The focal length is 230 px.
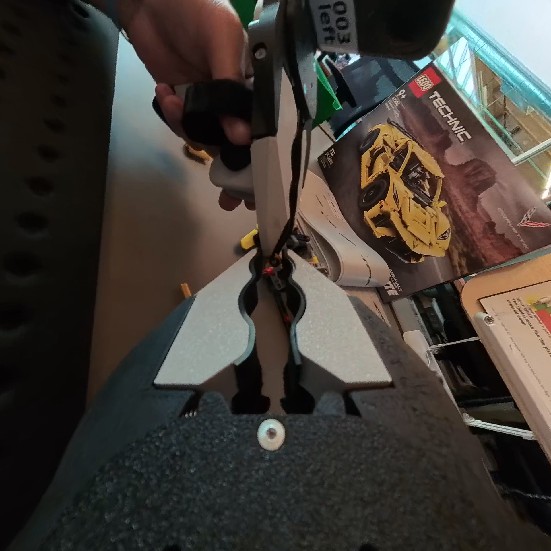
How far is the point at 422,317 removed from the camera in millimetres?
3340

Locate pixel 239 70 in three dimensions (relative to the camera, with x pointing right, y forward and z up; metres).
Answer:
(-0.021, 0.139, 0.123)

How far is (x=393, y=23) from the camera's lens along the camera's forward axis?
0.447ft

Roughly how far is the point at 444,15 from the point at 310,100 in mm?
80

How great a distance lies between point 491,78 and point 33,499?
596.0 cm

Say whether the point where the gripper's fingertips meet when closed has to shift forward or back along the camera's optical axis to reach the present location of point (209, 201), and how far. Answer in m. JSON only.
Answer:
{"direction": "forward", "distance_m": 0.073}

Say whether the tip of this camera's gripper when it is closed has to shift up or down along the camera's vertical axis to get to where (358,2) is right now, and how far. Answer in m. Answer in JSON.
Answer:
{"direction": "up", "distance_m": 0.144}

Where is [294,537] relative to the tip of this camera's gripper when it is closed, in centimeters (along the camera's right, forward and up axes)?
(0.4, -11.5, -5.7)

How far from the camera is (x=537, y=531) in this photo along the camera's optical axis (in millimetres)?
2214

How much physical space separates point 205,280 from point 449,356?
2.31 meters

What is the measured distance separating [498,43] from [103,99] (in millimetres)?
5389

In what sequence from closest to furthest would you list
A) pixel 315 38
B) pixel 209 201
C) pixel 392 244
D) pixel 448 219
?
pixel 315 38
pixel 209 201
pixel 448 219
pixel 392 244

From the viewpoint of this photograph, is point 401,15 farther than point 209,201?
No

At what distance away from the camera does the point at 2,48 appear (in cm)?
12.6

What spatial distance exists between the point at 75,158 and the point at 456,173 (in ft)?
1.68

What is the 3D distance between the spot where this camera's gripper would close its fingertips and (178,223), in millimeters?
90

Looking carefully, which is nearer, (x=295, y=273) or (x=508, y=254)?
(x=295, y=273)

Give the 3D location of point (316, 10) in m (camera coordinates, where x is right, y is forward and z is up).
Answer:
(0.026, 0.148, 0.170)

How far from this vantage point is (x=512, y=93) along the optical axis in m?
3.46

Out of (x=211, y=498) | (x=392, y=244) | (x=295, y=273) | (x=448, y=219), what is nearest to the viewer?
(x=211, y=498)

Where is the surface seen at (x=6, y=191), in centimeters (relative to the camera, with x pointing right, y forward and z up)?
(-11.7, 10.1, 3.7)

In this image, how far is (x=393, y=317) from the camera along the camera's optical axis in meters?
0.47

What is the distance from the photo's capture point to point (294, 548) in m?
0.04

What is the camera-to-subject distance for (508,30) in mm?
3111

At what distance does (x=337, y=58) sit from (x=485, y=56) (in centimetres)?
242.5

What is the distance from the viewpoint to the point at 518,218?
13.68 inches

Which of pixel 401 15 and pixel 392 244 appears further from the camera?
pixel 392 244
